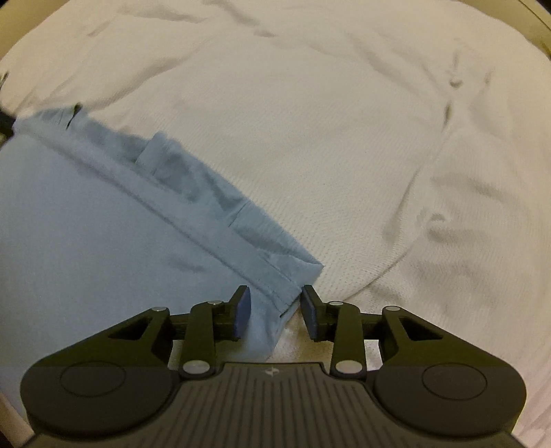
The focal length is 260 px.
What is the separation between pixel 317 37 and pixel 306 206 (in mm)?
229

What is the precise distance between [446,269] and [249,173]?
0.17 m

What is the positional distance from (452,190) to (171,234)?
0.729 ft

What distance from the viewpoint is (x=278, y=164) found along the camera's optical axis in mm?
190

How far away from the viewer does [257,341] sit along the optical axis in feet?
0.44

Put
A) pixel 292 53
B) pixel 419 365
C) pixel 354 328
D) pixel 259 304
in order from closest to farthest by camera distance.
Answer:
pixel 419 365 → pixel 354 328 → pixel 259 304 → pixel 292 53

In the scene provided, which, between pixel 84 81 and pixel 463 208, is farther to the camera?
pixel 84 81

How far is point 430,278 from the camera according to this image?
16.1cm

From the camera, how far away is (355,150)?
0.20m

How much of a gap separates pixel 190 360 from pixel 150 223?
0.12 meters

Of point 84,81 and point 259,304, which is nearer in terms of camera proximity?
point 259,304

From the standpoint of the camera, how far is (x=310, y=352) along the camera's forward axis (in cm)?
13.6

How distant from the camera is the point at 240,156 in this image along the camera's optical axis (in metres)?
0.19

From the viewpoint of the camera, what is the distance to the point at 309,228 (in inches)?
6.78

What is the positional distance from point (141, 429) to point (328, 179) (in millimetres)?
185

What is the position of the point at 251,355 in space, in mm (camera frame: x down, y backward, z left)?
(67, -133, 14)

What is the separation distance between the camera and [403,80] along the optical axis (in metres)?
0.22

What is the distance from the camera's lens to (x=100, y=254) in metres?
0.15

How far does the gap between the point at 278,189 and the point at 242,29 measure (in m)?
0.24

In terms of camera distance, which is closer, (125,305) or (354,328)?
(354,328)

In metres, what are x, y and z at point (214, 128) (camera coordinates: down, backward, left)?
(-0.091, -0.200, 0.052)

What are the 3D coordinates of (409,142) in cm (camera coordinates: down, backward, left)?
(-8.5, -19.8, -12.1)

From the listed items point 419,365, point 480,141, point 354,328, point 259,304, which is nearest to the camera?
point 419,365
